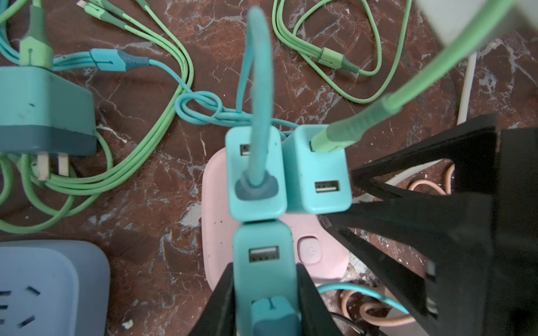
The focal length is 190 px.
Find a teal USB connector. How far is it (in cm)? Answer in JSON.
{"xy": [272, 315], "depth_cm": 6.5}
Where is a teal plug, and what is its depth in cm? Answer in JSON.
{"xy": [279, 241], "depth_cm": 7.8}
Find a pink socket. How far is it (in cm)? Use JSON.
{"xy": [216, 233], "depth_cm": 11.8}
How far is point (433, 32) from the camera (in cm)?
21.9
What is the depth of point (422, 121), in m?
0.193
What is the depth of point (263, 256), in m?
0.077
